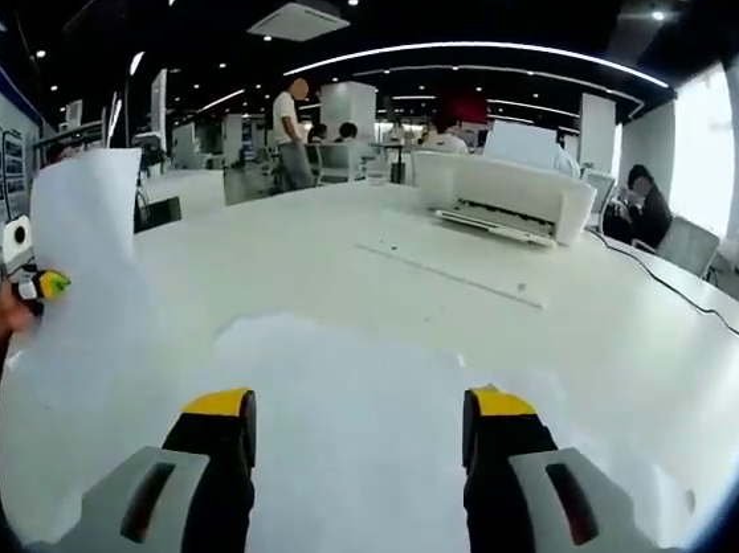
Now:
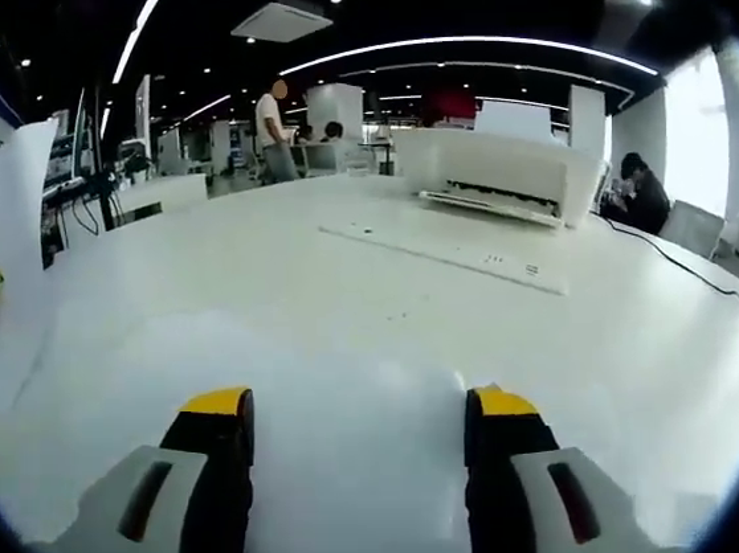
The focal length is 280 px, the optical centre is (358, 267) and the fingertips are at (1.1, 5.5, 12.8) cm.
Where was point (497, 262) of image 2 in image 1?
[498, 278]
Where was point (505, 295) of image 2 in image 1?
[503, 310]
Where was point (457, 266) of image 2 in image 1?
[462, 281]
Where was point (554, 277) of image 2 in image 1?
[548, 293]
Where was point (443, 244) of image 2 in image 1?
[450, 259]
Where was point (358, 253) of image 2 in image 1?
[371, 266]
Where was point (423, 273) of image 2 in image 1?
[430, 286]
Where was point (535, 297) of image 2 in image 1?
[530, 311]
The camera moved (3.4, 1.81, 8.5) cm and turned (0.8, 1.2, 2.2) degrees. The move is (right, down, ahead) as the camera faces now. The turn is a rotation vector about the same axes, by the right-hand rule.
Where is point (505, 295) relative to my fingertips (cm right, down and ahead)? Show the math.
Same point in image 1: (503, 310)
Lens distortion: too large to triangulate
Depth by eye ≈ 20.3 cm
Right of the camera ≈ 11.9 cm
Down from the camera ≈ 2.3 cm
Offset = (right, down, depth) − fingertips = (11.9, 2.3, 20.3) − (1.1, 5.5, 12.8) = (10.8, -3.2, 7.5) cm
Would closing now pinch that exact spot? no
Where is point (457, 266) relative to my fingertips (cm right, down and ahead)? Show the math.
Same point in image 1: (462, 281)
Lens distortion: small
Corrected for the turn = (462, 281) rotated by (-0.8, -1.2, -2.2) degrees = (456, 281)
Disparity in y = 281 − 266 = 15 px
Pixels from centre = 281 − 267 = 14 px
Depth = (focal length × move down − pixels from centre × move ahead) / disparity = (280 × 1.81 − 14 × 8.5) / 15 = (506.8 − 119) / 15 = 387.8 / 15 = 25.9 cm
Right of the camera ≈ 9.6 cm
Down from the camera ≈ -0.1 cm
Offset = (right, down, depth) − fingertips = (9.6, -0.1, 25.9) − (1.1, 5.5, 12.8) = (8.5, -5.6, 13.1) cm
Would closing now pinch that exact spot? no
